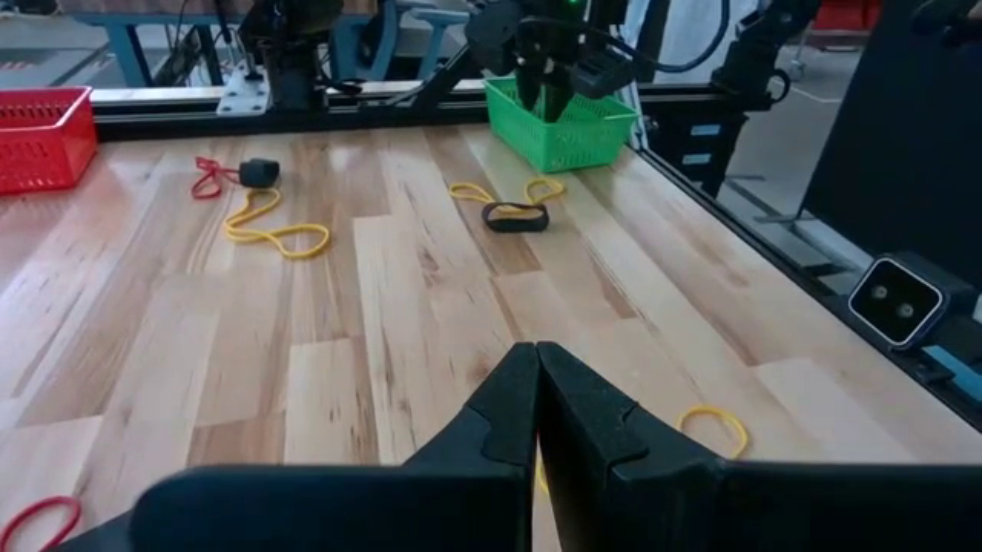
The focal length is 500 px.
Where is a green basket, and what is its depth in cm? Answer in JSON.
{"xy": [574, 143], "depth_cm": 48.5}
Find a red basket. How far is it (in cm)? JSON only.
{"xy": [28, 151], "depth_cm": 39.3}
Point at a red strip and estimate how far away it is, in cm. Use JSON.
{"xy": [56, 500], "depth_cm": 21.3}
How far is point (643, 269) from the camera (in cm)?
37.8
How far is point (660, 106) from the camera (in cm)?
65.5
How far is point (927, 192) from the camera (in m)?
1.68
